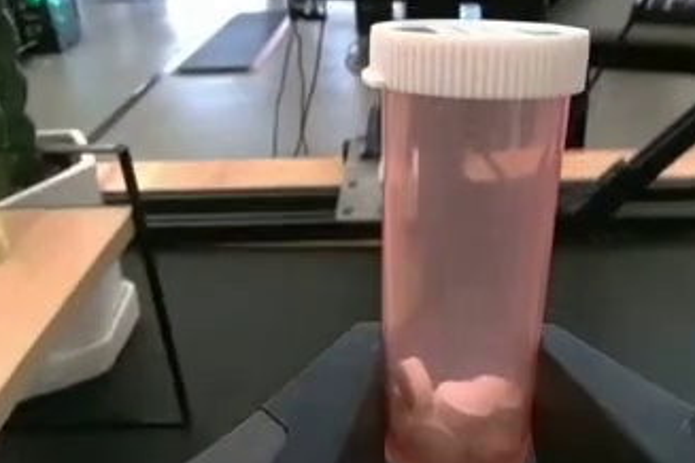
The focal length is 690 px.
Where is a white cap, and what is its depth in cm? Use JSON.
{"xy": [438, 58], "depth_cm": 7.7}
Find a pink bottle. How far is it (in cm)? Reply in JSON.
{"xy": [477, 79], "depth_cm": 7.7}
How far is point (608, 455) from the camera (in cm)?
7.4
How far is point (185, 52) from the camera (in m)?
4.093
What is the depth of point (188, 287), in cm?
54.8
